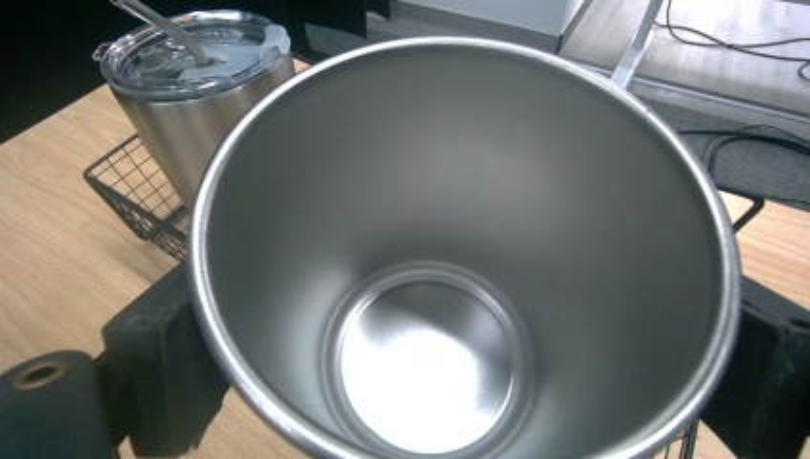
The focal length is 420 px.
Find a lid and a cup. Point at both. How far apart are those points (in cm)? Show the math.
Lid: at (243, 50), depth ~ 20.8 cm
Cup: at (459, 259), depth ~ 11.9 cm
Offset across the image ~ 13.8 cm
Depth offset = 20.8 - 11.9 = 8.9 cm
Straight-line distance = sqrt(offset across the image**2 + depth offset**2) = sqrt(13.8**2 + 8.9**2) = 16.4 cm
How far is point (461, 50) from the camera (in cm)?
8.7
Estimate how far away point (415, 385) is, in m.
0.10
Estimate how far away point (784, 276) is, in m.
0.30
